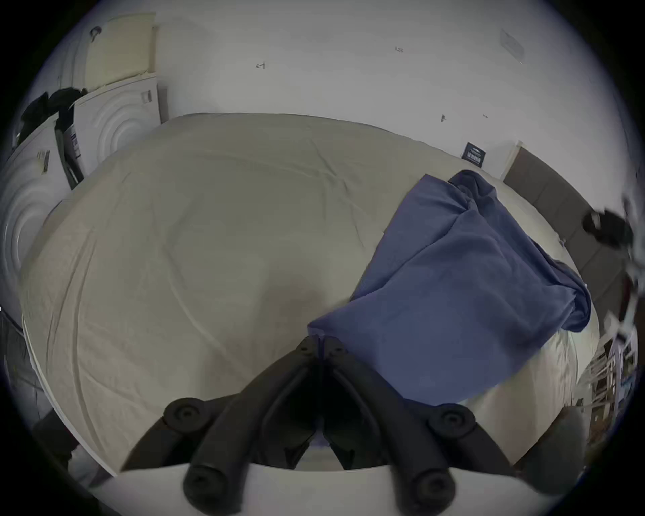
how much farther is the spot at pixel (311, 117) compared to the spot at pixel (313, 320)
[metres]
0.564

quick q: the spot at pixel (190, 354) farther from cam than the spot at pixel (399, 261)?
No

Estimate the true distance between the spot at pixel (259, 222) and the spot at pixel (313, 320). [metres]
0.122

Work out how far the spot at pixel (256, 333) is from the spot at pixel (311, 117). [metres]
0.897

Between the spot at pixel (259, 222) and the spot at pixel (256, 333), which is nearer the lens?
spot at pixel (256, 333)

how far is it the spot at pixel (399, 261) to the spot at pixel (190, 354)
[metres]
0.207

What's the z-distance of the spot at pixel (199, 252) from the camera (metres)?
0.165

